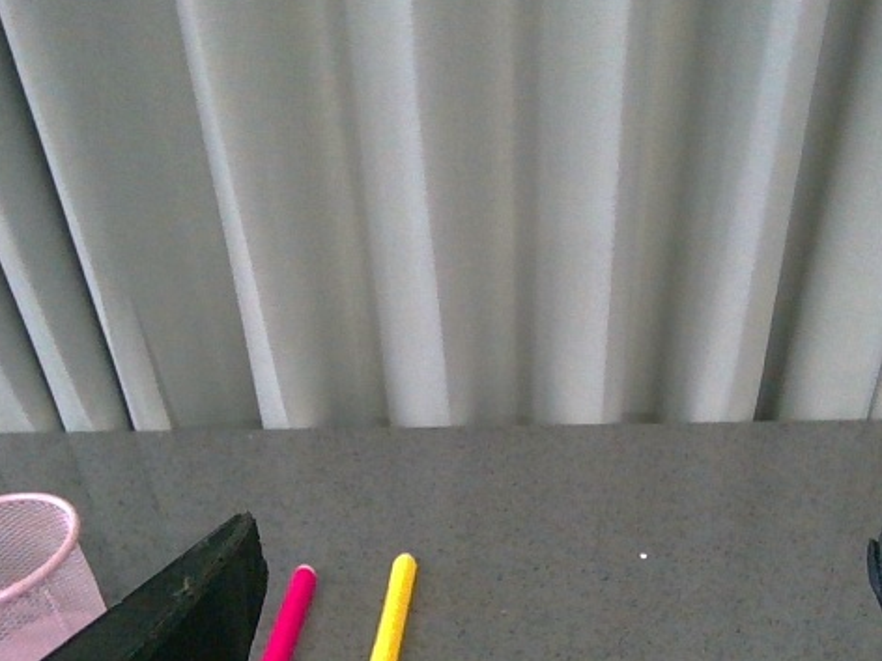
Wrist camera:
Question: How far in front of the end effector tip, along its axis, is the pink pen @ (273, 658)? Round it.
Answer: The pink pen @ (273, 658): 21 centimetres.

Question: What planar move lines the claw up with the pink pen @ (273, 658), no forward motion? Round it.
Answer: Just 14 centimetres to the left and 29 centimetres down.

